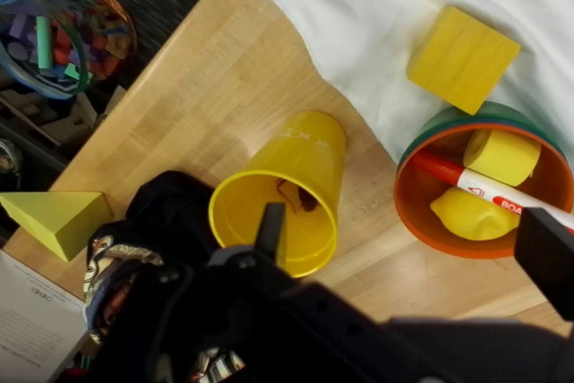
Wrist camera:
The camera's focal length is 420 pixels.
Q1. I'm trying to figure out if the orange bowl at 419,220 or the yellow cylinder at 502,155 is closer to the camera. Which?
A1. It looks like the yellow cylinder is nearer.

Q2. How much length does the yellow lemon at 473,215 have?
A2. I'd guess 0.059 m.

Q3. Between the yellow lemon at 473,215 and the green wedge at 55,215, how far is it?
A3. Looks like 0.402 m.

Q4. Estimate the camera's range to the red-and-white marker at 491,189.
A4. Roughly 0.296 m from the viewpoint.

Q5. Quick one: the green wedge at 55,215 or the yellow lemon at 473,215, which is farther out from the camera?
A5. Probably the green wedge.

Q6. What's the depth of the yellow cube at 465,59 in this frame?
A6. Roughly 0.264 m.

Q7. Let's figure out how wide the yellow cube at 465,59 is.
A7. Looks like 0.053 m.

